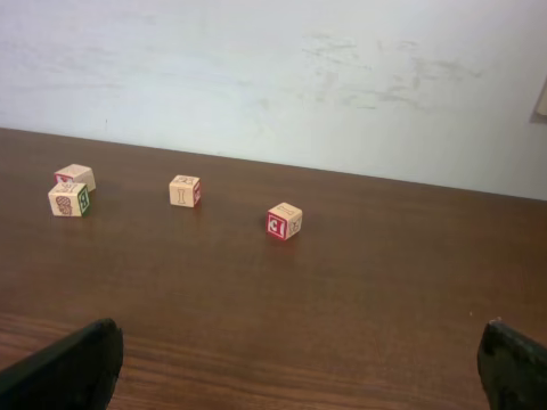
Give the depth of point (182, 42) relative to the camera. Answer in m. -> 0.566 m
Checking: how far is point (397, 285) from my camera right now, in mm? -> 382 mm
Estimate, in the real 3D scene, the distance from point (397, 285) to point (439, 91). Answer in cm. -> 32.8 cm
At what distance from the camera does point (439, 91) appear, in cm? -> 54.4 cm
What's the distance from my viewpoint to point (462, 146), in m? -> 0.579 m
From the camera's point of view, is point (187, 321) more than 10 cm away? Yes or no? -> Yes
